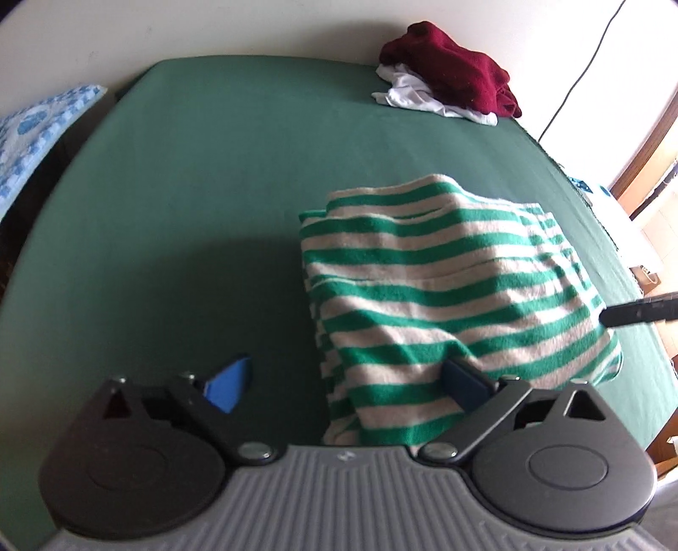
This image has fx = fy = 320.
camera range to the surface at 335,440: 6 in
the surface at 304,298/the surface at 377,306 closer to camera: The surface at 377,306
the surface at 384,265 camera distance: 7 in
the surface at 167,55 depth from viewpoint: 17 in
